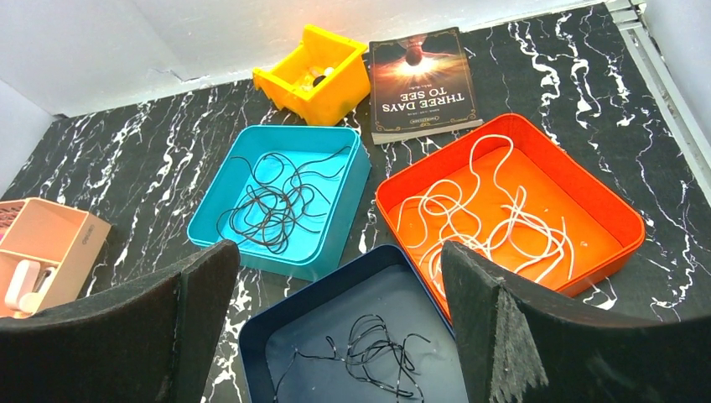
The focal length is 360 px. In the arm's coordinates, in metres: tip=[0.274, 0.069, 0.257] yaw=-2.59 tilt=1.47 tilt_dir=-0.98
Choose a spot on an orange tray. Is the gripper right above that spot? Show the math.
Orange tray: at (568, 195)
Where the gripper would land: (424, 360)
Offset right in the image ≈ 0.172 m
Offset up in the image ≈ 0.153 m
Image right, in the arm's axes = (cos(yaw), sin(yaw)) = (cos(-2.59), sin(-2.59)) = (-0.852, -0.524)
Image up, in the arm's axes = (-sin(yaw), cos(yaw)) = (0.524, -0.852)
Move = offset right · image right + offset up · image up = 0.172 · (-0.852, -0.524) + 0.153 · (0.524, -0.852) = (-0.066, -0.220) m
New position = tip + move = (0.274, 0.069) + (-0.066, -0.220) = (0.208, -0.151) m
Distance to move = √((-0.066)² + (-0.220)²) = 0.230 m
Lined up (within 0.02 m)? 0.230 ≥ 0.02, so no
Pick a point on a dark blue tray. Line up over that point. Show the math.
Dark blue tray: at (376, 285)
Where the gripper would land: (424, 360)
Offset right in the image ≈ -0.042 m
Offset up in the image ≈ 0.079 m
Image right, in the arm's axes = (cos(yaw), sin(yaw)) = (cos(-2.59), sin(-2.59)) = (-0.852, -0.524)
Image up, in the arm's axes = (-sin(yaw), cos(yaw)) = (0.524, -0.852)
Move = offset right · image right + offset up · image up = -0.042 · (-0.852, -0.524) + 0.079 · (0.524, -0.852) = (0.077, -0.045) m
New position = tip + move = (0.274, 0.069) + (0.077, -0.045) = (0.351, 0.024) m
Distance to move = √(0.077² + (-0.045)²) = 0.089 m
Already lined up (within 0.02 m)? 0.089 ≥ 0.02, so no
